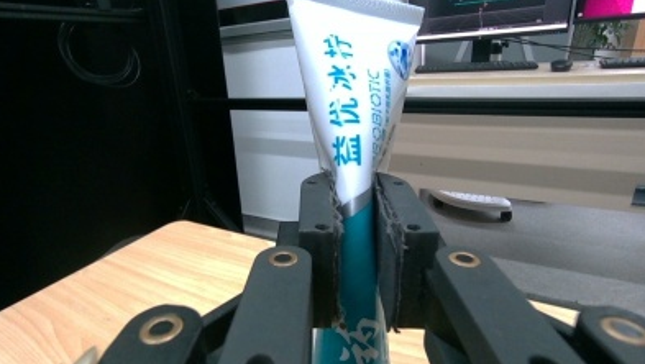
**Question:** how about the spot at (x=153, y=217), is it farther than 3 feet from the camera
Answer yes or no.
**Answer:** Yes.

**Question:** Is the spot at (x=626, y=205) in front of the spot at (x=232, y=223), as seen from the camera? Answer yes or no.
**Answer:** Yes.

**Question:** Can you estimate how far the spot at (x=626, y=205) is from the spot at (x=232, y=223)? Answer in a sentence.
**Answer:** The estimated distance from the spot at (x=626, y=205) to the spot at (x=232, y=223) is 4.7 feet.

**Question:** Camera-to-spot at (x=399, y=168) range? Answer in a sentence.
**Answer:** Looking through the camera, the spot at (x=399, y=168) is about 4.5 feet away.

**Question:** The spot at (x=478, y=10) — depth? Answer in a sentence.
**Answer:** The spot at (x=478, y=10) appears at a camera distance of 4.6 feet.

**Question:** I'd like to know which is nearer the camera: the spot at (x=156, y=338) or the spot at (x=81, y=273). Answer in a sentence.
**Answer:** In the comparison between the spot at (x=156, y=338) and the spot at (x=81, y=273), the closer to the camera is the spot at (x=156, y=338).

**Question:** I'd like to know the distance between the spot at (x=156, y=338) and the spot at (x=81, y=273). Answer in a sentence.
**Answer:** The distance of the spot at (x=156, y=338) from the spot at (x=81, y=273) is about 1.7 feet.

